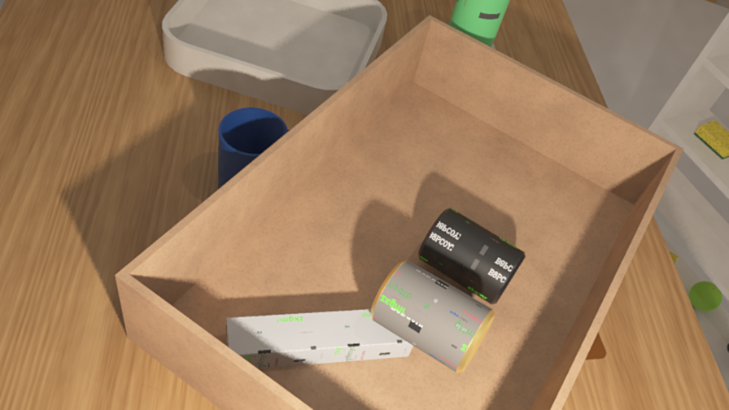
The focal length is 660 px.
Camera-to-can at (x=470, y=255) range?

roughly 30.0 in

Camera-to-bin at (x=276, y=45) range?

roughly 41.4 in

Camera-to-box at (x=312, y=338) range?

roughly 27.2 in

